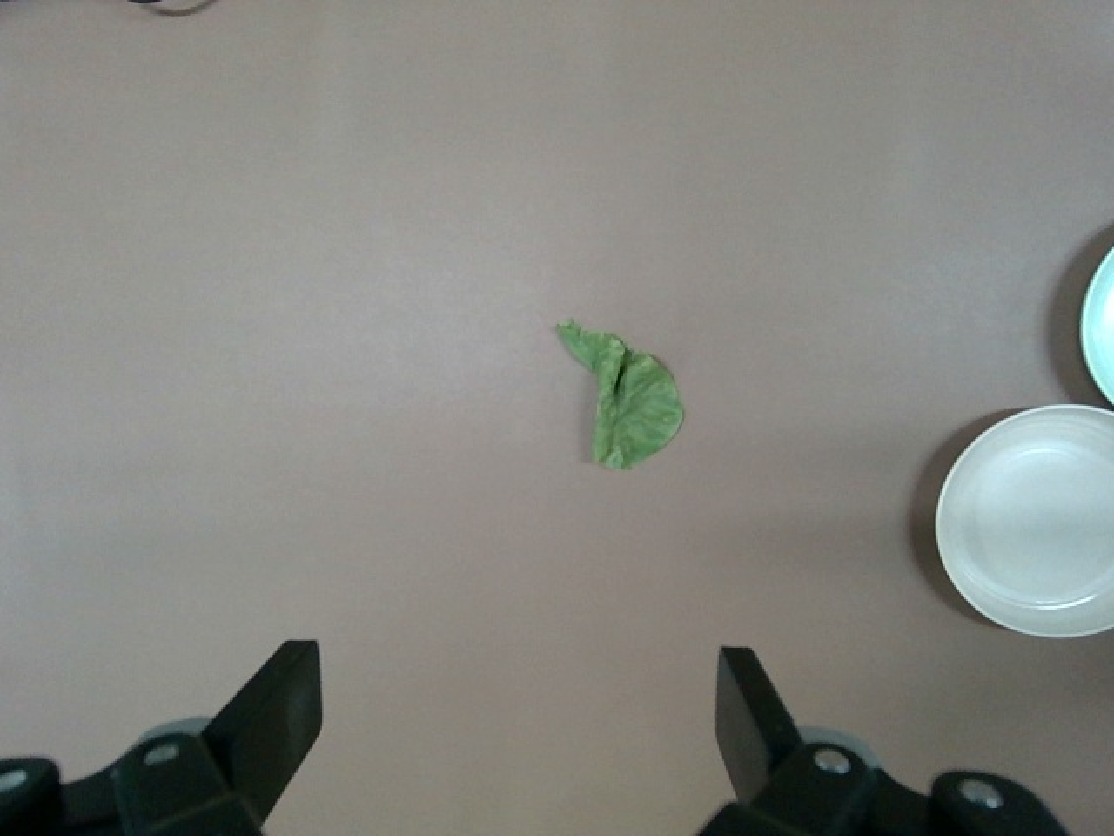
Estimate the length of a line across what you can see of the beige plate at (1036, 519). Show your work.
Actual span ≈ 19.0 cm
Edge pixels: (1024, 411), (1024, 633)
Span in the image = 633 - 411 = 222 px
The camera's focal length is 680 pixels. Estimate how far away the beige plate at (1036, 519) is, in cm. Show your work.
Depth = focal length · actual span / span in the image = 680 · 19.0 / 222 = 58.2 cm
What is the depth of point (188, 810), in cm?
8.8
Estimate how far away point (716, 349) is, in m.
0.60
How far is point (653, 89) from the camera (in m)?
0.59
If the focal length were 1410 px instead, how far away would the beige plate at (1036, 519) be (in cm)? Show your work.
Depth = focal length · actual span / span in the image = 1410 · 19.0 / 222 = 120.7 cm
